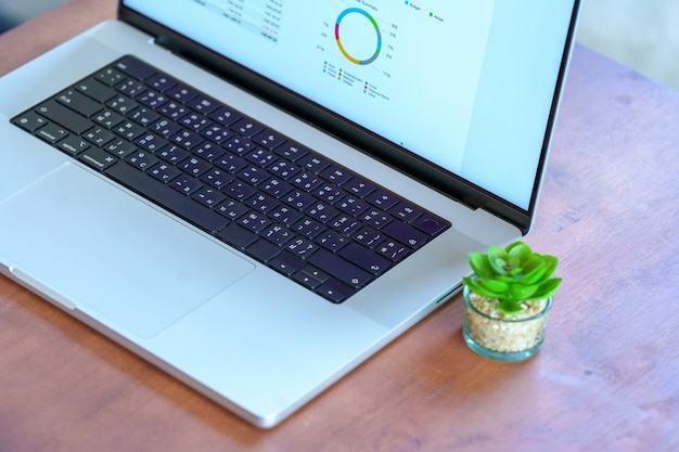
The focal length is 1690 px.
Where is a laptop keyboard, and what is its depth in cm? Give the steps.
Location: (233, 177)
Edges: (54, 95), (409, 255)
Apparent span = √((409 - 54)² + (255 - 95)²) = 389 px
Actual span ≈ 26.6 cm
Depth = focal length × actual span / apparent span = 1690 × 26.6 / 389 = 115.6 cm
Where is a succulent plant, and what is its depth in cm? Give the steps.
Location: (512, 275)
Edges: (464, 278), (560, 279)
Apparent span = √((560 - 464)² + (279 - 278)²) = 96 px
Actual span ≈ 5.8 cm
Depth = focal length × actual span / apparent span = 1690 × 5.8 / 96 = 102.1 cm
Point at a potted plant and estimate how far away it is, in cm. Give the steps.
Location: (508, 301)
Edges: (495, 359), (522, 242)
Apparent span = √((522 - 495)² + (359 - 242)²) = 120 px
Actual span ≈ 7.4 cm
Depth = focal length × actual span / apparent span = 1690 × 7.4 / 120 = 104.2 cm
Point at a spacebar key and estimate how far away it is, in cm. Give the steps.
Location: (167, 197)
Edges: (111, 167), (222, 227)
Apparent span = √((222 - 111)² + (227 - 167)²) = 126 px
Actual span ≈ 8.5 cm
Depth = focal length × actual span / apparent span = 1690 × 8.5 / 126 = 114.0 cm
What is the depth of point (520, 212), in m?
1.112
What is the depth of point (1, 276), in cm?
110.8
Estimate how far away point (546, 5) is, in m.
1.061
